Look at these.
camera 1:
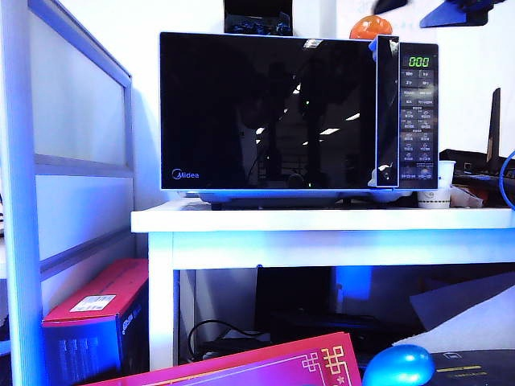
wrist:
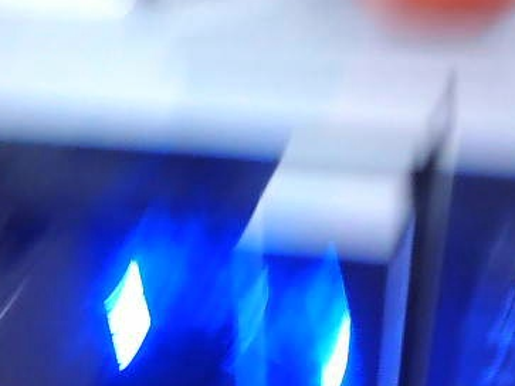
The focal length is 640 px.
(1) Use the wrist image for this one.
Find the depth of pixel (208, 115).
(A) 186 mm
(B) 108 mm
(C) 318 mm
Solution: (A)
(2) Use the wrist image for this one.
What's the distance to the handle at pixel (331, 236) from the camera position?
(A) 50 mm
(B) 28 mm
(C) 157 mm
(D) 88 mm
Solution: (C)
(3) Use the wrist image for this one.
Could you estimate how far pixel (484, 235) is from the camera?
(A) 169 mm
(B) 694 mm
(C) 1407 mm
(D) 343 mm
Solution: (A)
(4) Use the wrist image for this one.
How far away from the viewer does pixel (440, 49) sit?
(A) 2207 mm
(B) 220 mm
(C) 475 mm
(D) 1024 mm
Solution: (B)
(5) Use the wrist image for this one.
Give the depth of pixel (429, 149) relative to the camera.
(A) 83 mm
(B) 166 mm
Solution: (B)
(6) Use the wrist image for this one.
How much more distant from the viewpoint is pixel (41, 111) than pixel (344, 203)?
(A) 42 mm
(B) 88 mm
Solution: (A)
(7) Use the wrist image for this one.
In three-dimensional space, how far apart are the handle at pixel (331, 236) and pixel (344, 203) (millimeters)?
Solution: 9 mm
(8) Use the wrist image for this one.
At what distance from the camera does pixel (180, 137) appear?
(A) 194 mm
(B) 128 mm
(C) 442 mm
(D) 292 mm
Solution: (A)
